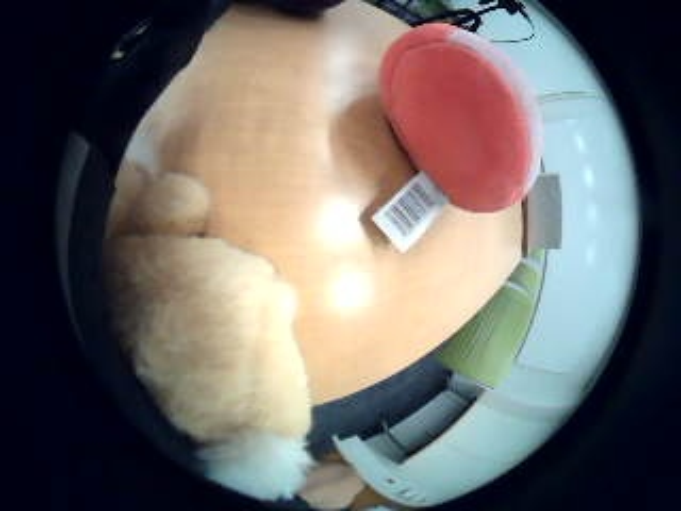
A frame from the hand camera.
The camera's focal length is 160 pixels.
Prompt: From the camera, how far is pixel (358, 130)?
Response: 0.09 meters

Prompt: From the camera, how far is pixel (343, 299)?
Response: 0.09 meters

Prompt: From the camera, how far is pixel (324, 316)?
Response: 0.09 meters

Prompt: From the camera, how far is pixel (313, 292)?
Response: 0.09 meters

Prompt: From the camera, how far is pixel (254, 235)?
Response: 0.07 meters

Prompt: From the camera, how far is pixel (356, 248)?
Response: 0.09 meters

